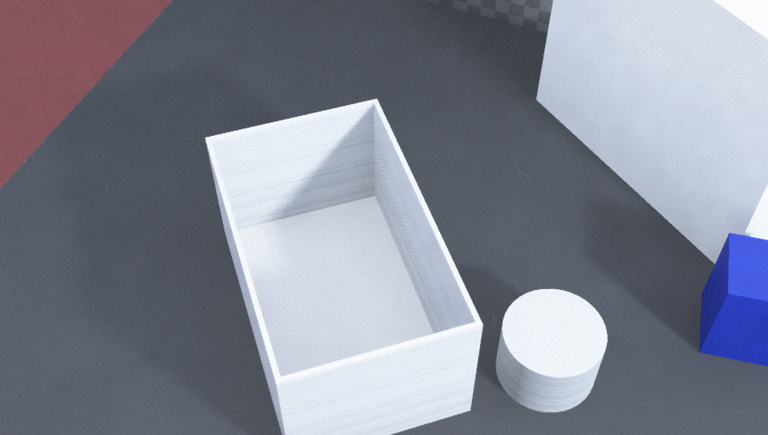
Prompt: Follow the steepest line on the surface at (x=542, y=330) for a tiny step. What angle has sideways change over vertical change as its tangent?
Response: Approx. 90 deg

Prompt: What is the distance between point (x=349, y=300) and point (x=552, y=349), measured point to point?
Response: Approx. 11.8 cm

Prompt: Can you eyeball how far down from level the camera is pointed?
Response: Approx. 50 deg

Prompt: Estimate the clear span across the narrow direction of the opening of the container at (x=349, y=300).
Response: Approx. 8.9 cm

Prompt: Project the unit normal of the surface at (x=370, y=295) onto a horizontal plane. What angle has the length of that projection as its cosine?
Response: Approx. 90 deg

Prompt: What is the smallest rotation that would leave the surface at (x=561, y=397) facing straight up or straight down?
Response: Approx. 90 deg

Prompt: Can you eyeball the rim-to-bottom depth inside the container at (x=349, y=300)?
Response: Approx. 7.6 cm

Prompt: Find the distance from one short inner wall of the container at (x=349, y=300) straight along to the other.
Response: Approx. 14.7 cm

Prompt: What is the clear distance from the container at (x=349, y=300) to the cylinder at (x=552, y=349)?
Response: Approx. 2.0 cm

